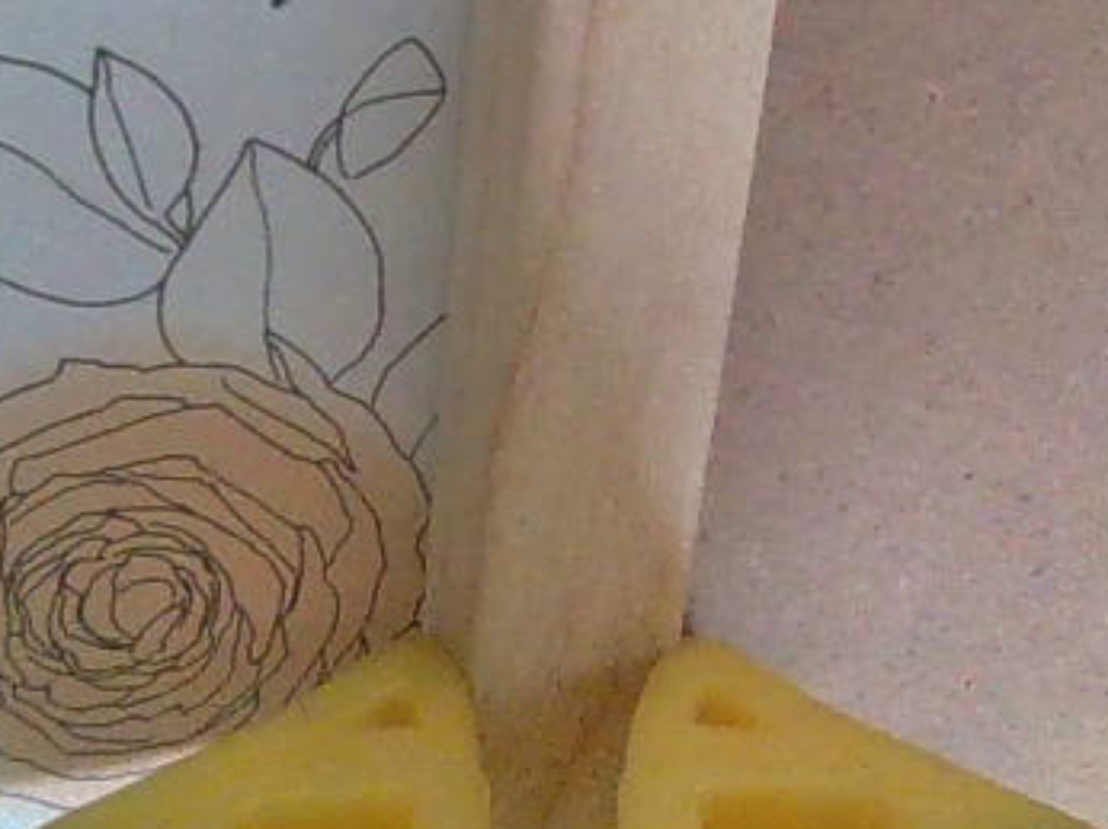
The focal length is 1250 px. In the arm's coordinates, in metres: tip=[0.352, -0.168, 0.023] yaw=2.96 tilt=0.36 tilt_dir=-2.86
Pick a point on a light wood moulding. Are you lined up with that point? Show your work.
Light wood moulding: pixel (629, 65)
Going straight down, the gripper lands at: (550, 714)
Gap right in the image ≈ 0.004 m
Gap up in the image ≈ 0.049 m
Image right, in the arm's axes = (cos(yaw), sin(yaw)) = (cos(2.96), sin(2.96)) = (-0.984, 0.181)
Image up, in the arm's axes = (-sin(yaw), cos(yaw)) = (-0.181, -0.984)
Move = gap right × image right + gap up × image up = 0.004 × (-0.984, 0.181) + 0.049 × (-0.181, -0.984) = (-0.013, -0.047) m
Target = tip + move = (0.352, -0.168) + (-0.013, -0.047) = (0.339, -0.215) m
Length of the move = √((-0.013)² + (-0.047)²) = 0.049 m
Lined up (within 0.02 m)? 0.049 ≥ 0.02, so no
